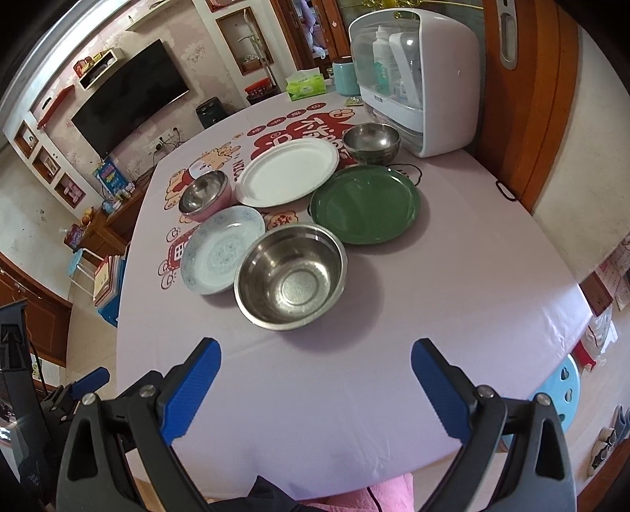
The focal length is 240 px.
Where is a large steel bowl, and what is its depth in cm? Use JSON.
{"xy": [291, 278], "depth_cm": 35.5}
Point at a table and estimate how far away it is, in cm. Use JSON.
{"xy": [354, 394], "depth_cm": 25.6}
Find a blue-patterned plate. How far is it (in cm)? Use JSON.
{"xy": [223, 254], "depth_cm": 41.7}
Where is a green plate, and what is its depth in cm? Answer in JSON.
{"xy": [364, 205], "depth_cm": 37.8}
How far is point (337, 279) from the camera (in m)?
0.309
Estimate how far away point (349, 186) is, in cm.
40.0
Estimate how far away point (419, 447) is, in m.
0.202
